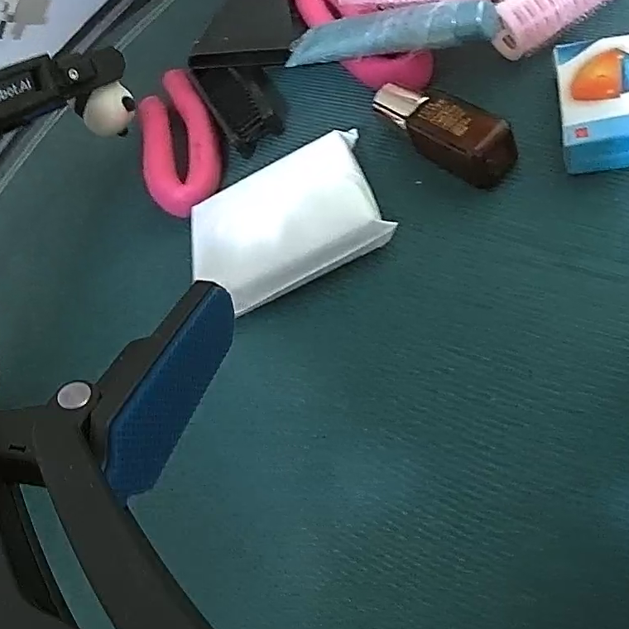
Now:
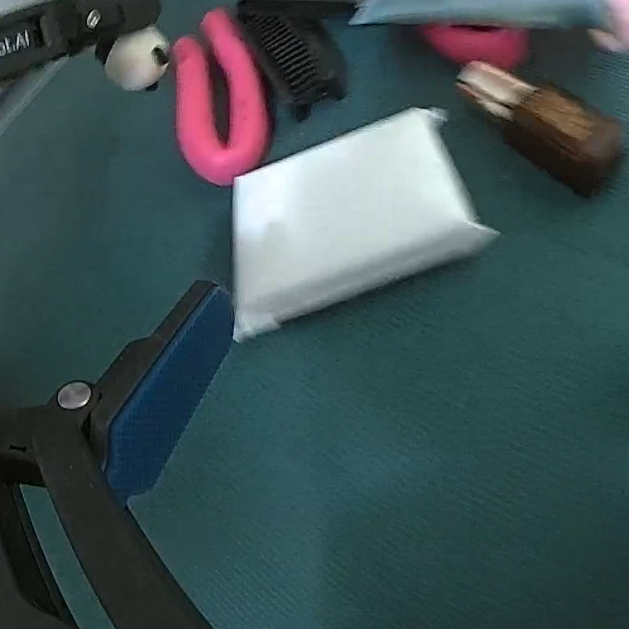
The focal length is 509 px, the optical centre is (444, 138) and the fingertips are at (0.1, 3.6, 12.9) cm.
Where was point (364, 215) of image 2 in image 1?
[292, 224]
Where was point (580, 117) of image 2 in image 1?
[469, 119]
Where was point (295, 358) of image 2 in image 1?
[245, 352]
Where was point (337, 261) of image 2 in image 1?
[273, 266]
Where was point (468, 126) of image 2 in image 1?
[386, 141]
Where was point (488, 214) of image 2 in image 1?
[394, 212]
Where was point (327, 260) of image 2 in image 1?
[266, 265]
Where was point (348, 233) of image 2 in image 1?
[282, 241]
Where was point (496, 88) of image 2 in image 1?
[400, 104]
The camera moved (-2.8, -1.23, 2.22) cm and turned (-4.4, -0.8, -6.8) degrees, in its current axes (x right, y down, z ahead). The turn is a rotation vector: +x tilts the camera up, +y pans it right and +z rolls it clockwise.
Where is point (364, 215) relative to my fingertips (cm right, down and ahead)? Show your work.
In image 1: (292, 224)
Lens distortion: too large to triangulate
Depth by eye ≈ 14.5 cm
Right of the camera = (x − centre x) × depth / focal length = (364 − 444) × 14.5 / 509 = -2.3 cm
Down from the camera = (y − centre y) × depth / focal length = (215 − 138) × 14.5 / 509 = 2.2 cm
Offset = (right, down, depth) − fingertips = (-2.3, 2.2, 14.5) − (0.1, 3.6, 12.9) = (-2.4, -1.4, 1.6) cm
Between the fingers? no
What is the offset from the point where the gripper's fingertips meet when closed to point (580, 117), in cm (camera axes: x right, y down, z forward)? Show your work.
In image 1: (469, 119)
Lens distortion: small
Corrected for the turn = (469, 119) rotated by (4.4, 0.8, 6.8) degrees = (481, 83)
Shift in x = 481 − 580 = -99 px
Pixels from centre = 481 − 444 = 37 px
Depth = (focal length × move right − pixels from centre × move ahead) / shift = (509 × (-2.8) − 37 × 2.22) / (-99) = (-1425.2 − 82.14) / (-99) = -1507.34 / (-99) = 15.2 cm
Right of the camera = (x − centre x) × depth / focal length = (580 − 444) × 15.2 / 509 = 4.1 cm
Down from the camera = (y − centre y) × depth / focal length = (117 − 138) × 15.2 / 509 = -0.6 cm
Offset = (right, down, depth) − fingertips = (4.1, -0.6, 15.2) − (0.1, 3.6, 12.9) = (4.0, -4.2, 2.3) cm
Between the fingers? no
